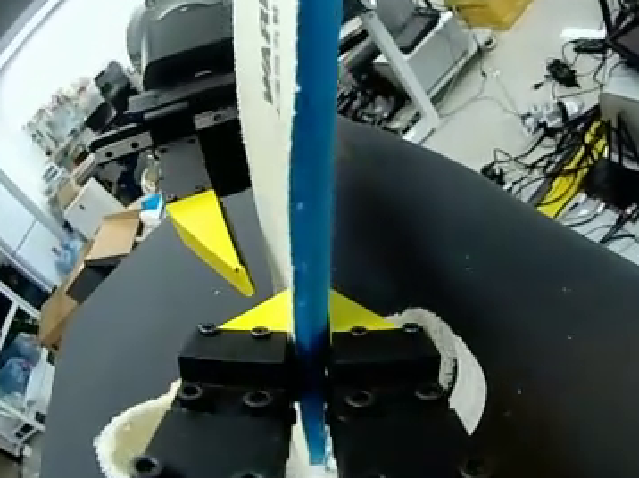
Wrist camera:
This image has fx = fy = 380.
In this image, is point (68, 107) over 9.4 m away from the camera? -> Nope.
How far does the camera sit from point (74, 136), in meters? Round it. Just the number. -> 3.99
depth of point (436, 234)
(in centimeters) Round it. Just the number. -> 26
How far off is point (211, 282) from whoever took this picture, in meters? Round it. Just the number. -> 0.41
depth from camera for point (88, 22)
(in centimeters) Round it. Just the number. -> 337
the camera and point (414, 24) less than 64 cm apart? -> Nope.
